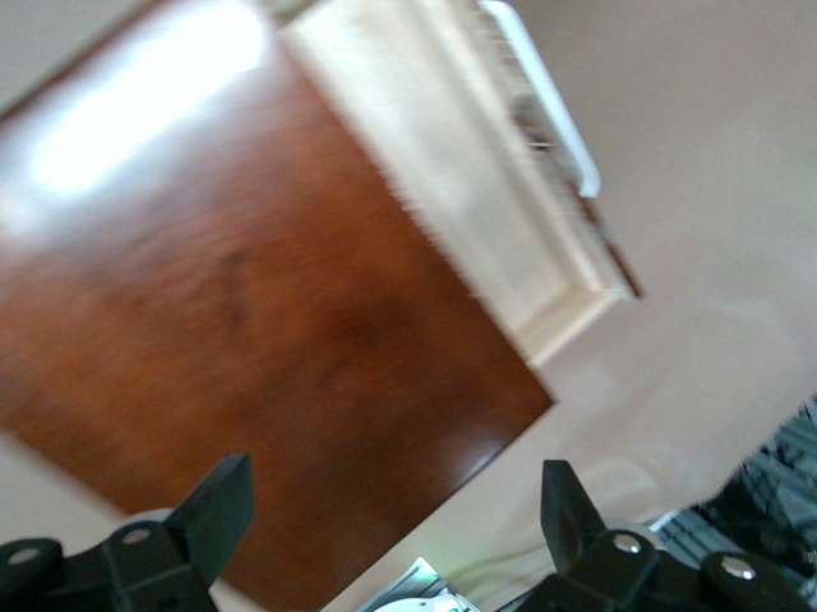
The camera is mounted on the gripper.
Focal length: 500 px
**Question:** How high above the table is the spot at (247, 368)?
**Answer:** It's 0.0 centimetres up.

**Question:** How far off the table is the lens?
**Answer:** The camera is at 29.1 centimetres.

